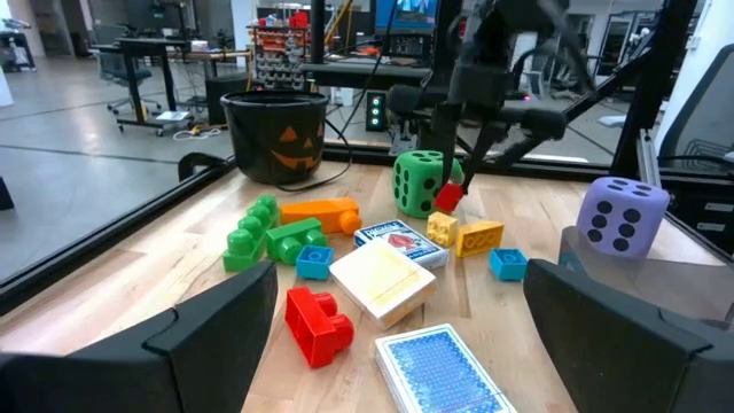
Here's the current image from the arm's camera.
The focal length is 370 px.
Prompt: camera to the spot at (525, 313) distance pls
Roughly is fine. Reply in plain English.
Response: It's roughly 1 ft from the lens.

Prompt: Is the spot at (51, 246) nearer the camera than the spot at (656, 91), or is it the reverse? Reply in plain English.
Response: The closer one is the spot at (656, 91).

Prompt: Judging from the image, how far is the spot at (141, 43) from the spot at (656, 91)? Roughly is fine. Reply in plain English.
Response: Roughly 14 ft in a straight line.

Prompt: Checking: how far is the spot at (289, 67) from my camera right now? Roughly is fine. Reply in plain English.
Response: It's 17 ft away.

Prompt: Is the spot at (141, 43) less than 7 ft from the camera? Write 1 for yes and 0 for no.
Response: 0

Prompt: What depth does the camera see the spot at (323, 371) at? Roughly is fine. Reply in plain English.
Response: Roughly 1 ft from the viewpoint.

Prompt: What is the depth value of the spot at (154, 46)? Roughly is fine. Reply in plain English.
Response: Roughly 12 ft from the viewpoint.

Prompt: Give the 3D distance separating the spot at (289, 67) and the spot at (525, 313). Roughly is fine. Reply in plain English.
Response: Looks like 18 ft.

